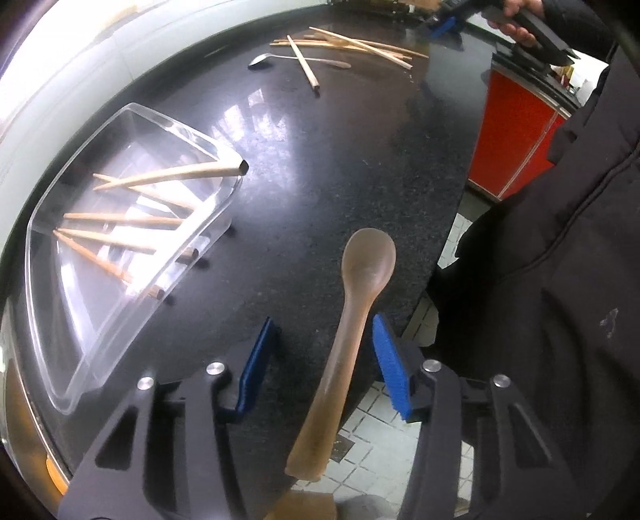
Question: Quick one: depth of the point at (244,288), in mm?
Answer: 140 millimeters

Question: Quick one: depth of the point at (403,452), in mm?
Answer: 647 millimeters

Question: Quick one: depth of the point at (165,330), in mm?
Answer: 129 millimeters

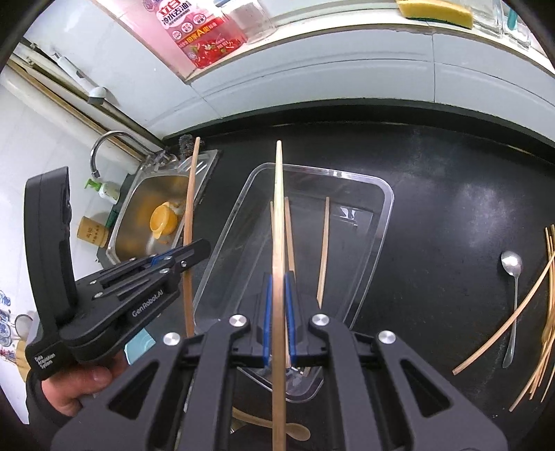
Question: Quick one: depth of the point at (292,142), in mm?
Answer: 369 millimeters

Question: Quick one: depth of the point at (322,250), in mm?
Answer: 270 millimeters

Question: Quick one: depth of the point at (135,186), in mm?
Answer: 682 millimeters

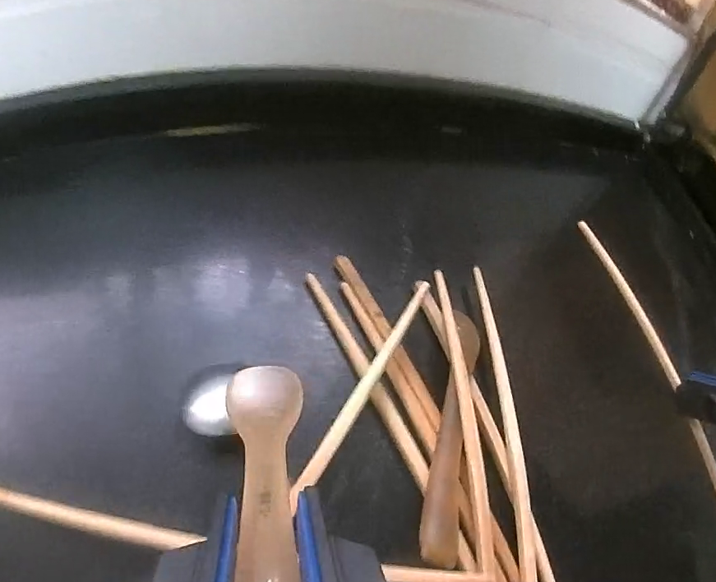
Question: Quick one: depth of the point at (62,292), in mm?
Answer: 228 millimeters

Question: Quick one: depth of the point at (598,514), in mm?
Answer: 242 millimeters

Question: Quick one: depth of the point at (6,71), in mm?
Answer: 242 millimeters

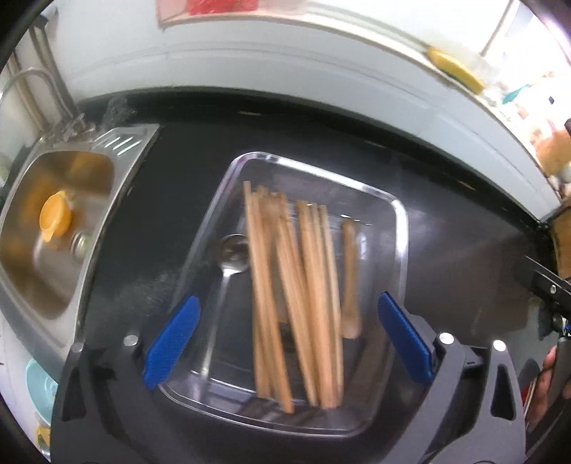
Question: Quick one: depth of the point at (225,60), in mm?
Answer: 251 millimeters

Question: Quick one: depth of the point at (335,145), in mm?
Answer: 326 millimeters

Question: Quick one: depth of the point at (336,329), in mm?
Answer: 216 millimeters

